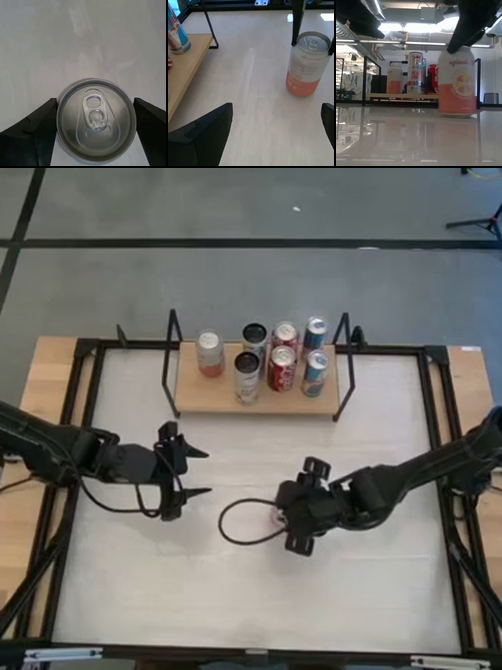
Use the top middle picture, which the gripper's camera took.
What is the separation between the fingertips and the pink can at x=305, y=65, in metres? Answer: 0.154
